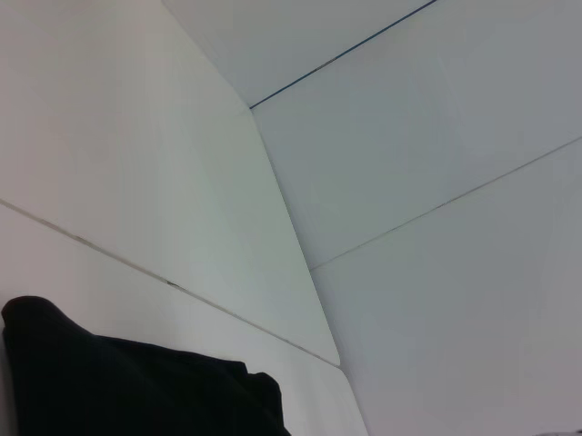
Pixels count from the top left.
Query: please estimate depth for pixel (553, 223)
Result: 82.8 centimetres
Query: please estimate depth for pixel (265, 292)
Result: 70.9 centimetres
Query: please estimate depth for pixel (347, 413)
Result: 79.1 centimetres
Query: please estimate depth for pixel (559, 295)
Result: 79.2 centimetres
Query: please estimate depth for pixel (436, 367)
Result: 83.4 centimetres
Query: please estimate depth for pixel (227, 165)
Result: 81.2 centimetres
